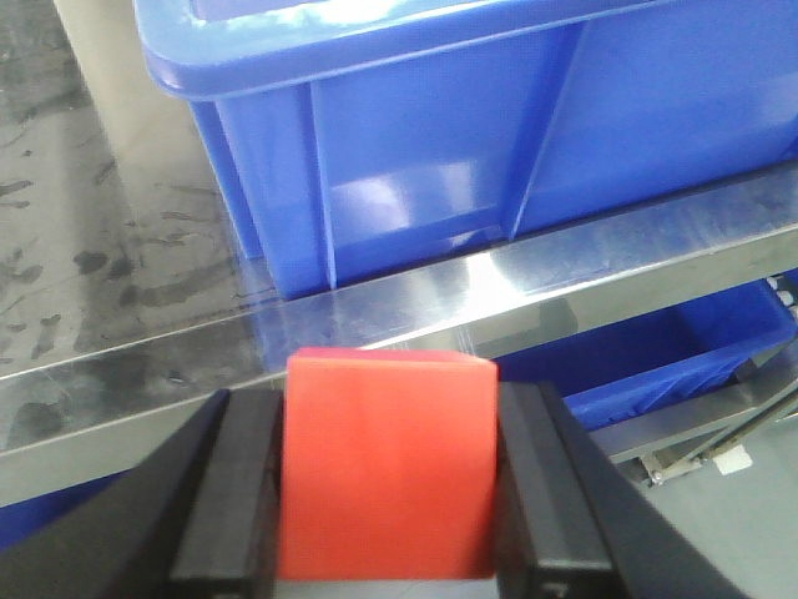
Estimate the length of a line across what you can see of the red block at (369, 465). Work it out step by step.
True size ~ 3.3 cm
Edges: (283, 463), (495, 469)
Apparent size = sqrt((495 - 283)**2 + (469 - 463)**2) = 212 px
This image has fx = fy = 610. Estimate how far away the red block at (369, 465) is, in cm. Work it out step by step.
Distance = focal length * true size / apparent size = 610 * 3.3 / 212 = 9.5 cm
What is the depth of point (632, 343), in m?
0.838
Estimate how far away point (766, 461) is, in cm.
117.7
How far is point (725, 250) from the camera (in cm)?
32.5
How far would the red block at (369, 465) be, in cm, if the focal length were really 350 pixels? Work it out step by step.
Distance = focal length * true size / apparent size = 350 * 3.3 / 212 = 5.4 cm
